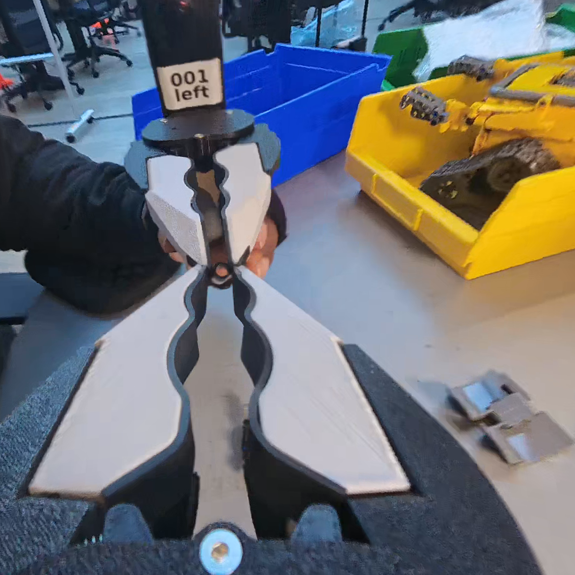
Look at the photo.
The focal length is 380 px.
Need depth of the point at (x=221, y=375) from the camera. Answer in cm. approximately 29.2 centimetres
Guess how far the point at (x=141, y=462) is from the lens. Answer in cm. approximately 6.2 centimetres
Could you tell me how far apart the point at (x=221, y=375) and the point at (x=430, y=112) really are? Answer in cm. approximately 31.8 centimetres
